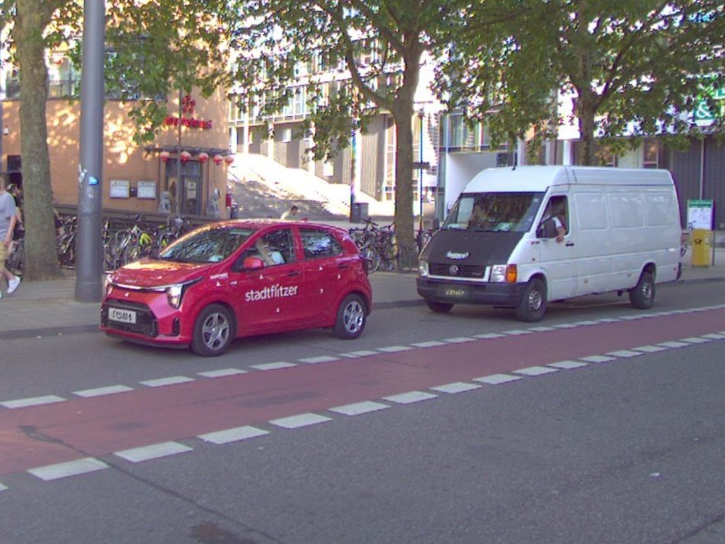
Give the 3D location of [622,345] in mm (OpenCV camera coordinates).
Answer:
(3076, 836, 11138)

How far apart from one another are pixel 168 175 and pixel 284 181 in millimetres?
28103

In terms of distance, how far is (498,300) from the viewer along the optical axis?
13.6m

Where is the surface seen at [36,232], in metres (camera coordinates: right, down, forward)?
(-6.18, -0.70, 15.11)

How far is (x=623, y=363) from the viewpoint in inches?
380

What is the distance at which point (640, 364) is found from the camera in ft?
31.6

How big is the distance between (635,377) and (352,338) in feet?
10.9

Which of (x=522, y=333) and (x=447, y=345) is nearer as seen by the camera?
(x=447, y=345)

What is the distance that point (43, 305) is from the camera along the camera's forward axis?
11.1 m

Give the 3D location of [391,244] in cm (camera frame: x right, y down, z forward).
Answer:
(67, -69, 2192)

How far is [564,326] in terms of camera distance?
1267 centimetres

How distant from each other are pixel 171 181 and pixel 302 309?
127ft

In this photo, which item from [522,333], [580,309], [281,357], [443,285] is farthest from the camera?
[580,309]

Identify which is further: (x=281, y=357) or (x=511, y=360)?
(x=511, y=360)

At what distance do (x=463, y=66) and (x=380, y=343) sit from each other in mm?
19061

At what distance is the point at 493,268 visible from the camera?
1353cm

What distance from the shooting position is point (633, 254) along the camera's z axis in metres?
16.2

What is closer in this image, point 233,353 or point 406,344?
point 233,353

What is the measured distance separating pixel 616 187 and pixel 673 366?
6.87 m

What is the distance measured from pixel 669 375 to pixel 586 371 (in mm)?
741

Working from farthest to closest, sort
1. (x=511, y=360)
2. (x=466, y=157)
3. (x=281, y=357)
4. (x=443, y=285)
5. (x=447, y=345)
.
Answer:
1. (x=466, y=157)
2. (x=443, y=285)
3. (x=447, y=345)
4. (x=511, y=360)
5. (x=281, y=357)

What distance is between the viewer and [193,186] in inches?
1706

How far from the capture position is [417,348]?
32.8ft
